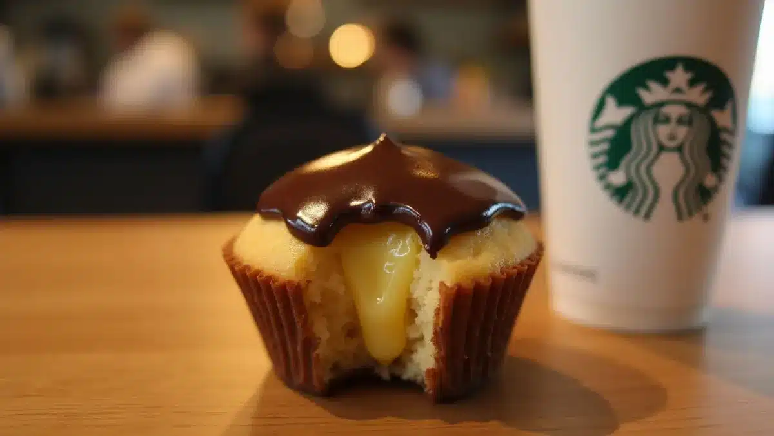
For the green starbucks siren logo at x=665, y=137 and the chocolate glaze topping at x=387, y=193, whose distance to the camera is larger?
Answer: The green starbucks siren logo is the more distant one.
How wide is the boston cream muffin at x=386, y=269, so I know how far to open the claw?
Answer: My estimate is 0.080 m.
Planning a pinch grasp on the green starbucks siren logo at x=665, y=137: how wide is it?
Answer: About 0.050 m across.
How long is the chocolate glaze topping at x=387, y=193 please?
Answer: It measures roughly 0.067 m.
